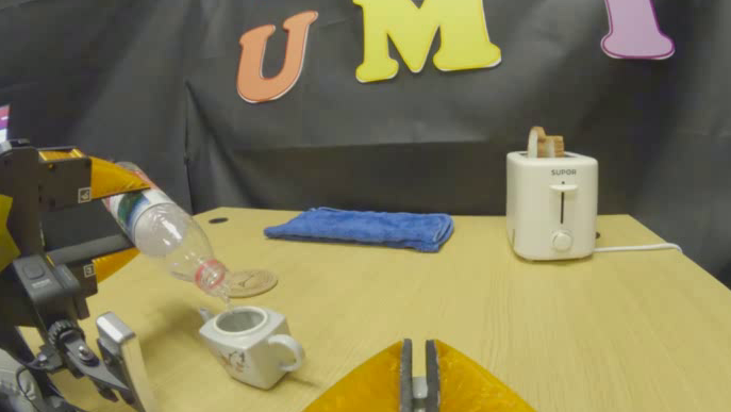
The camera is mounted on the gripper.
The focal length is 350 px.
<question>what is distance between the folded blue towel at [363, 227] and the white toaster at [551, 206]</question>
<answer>roughly 343 millimeters</answer>
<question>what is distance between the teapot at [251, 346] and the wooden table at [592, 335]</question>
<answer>roughly 293 millimeters</answer>
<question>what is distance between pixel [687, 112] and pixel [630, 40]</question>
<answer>roughly 189 millimeters</answer>
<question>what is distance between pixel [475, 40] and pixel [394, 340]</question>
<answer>roughly 653 millimeters</answer>
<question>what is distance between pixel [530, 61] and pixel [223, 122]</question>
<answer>roughly 947 millimeters</answer>
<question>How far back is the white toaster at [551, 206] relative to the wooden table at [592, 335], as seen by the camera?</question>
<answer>roughly 164 millimeters</answer>
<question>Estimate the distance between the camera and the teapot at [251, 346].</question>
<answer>roughly 218 millimeters</answer>
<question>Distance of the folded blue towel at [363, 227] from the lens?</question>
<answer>roughly 634 millimeters</answer>
